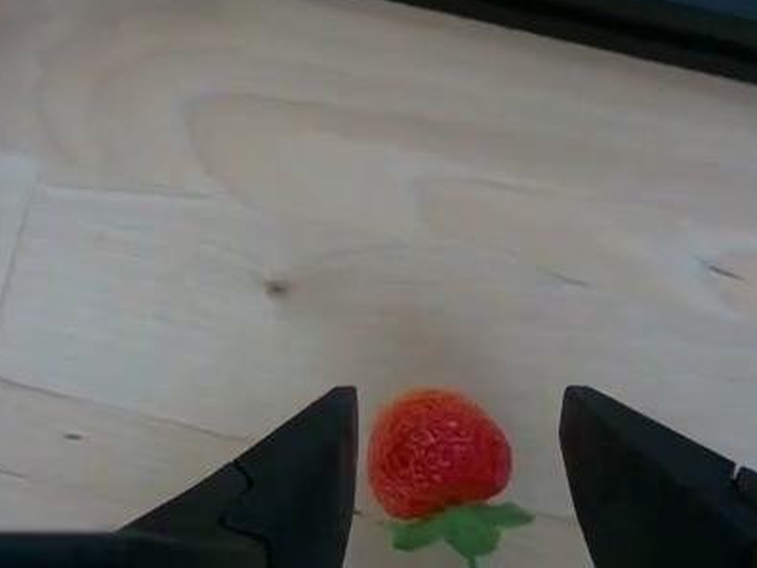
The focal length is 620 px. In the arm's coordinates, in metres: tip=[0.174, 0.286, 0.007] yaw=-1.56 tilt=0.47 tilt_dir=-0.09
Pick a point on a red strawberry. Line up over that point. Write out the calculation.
Red strawberry: pixel (439, 456)
Spot straight below the gripper: (444, 414)
Offset right in the image ≈ -0.001 m
Offset up in the image ≈ -0.007 m
Image right, in the arm's axes = (cos(yaw), sin(yaw)) = (cos(-1.56), sin(-1.56)) = (0.011, -1.000)
Image up, in the arm's axes = (-sin(yaw), cos(yaw)) = (1.000, 0.011)
Move = offset right * image right + offset up * image up = -0.001 * (0.011, -1.000) + (-0.007) * (1.000, 0.011) = (-0.007, 0.001) m
Goal = tip + move = (0.174, 0.286) + (-0.007, 0.001) = (0.167, 0.287) m
Length of the move = sqrt((-0.007)^2 + 0.001^2) = 0.007 m
Lined up before the move (within 0.02 m)? 0.007 < 0.02, so yes
